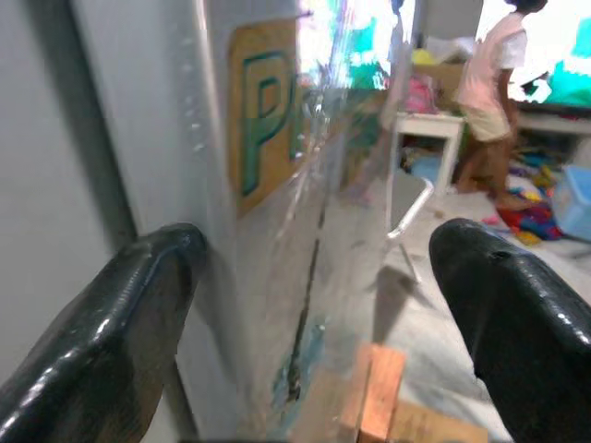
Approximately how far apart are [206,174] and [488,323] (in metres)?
0.07

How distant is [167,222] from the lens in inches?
3.94

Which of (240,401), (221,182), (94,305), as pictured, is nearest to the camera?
(94,305)

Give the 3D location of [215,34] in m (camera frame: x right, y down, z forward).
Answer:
(-0.017, -0.039, 0.077)

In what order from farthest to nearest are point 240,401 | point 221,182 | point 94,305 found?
point 240,401, point 221,182, point 94,305

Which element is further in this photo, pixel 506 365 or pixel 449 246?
pixel 449 246

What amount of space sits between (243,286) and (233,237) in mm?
15

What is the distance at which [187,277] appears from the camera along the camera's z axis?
0.09 metres

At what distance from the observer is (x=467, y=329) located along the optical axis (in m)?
0.08

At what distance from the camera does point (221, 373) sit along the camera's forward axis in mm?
117

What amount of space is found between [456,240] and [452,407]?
98.0 centimetres

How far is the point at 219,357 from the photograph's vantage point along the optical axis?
113 mm

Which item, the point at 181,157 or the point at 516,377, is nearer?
the point at 516,377

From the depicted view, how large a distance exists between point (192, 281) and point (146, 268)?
0.066 ft

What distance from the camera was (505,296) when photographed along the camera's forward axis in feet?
0.23

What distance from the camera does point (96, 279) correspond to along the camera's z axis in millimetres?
70

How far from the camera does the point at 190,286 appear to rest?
8.8cm

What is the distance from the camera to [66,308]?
0.210 ft

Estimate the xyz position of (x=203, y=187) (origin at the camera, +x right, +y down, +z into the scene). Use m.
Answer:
(-0.022, -0.008, 0.088)

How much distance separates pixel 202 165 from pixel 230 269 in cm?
2.9

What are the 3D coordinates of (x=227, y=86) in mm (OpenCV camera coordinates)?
(-15, -29, 80)

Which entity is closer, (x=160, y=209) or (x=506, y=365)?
(x=506, y=365)

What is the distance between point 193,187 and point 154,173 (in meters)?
0.02
